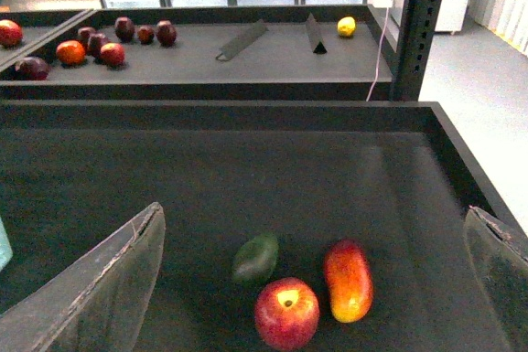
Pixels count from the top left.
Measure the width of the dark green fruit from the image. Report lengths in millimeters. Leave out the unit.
62
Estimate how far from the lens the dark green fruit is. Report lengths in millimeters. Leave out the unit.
515
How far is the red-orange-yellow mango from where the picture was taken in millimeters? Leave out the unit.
485
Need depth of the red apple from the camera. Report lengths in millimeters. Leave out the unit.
437
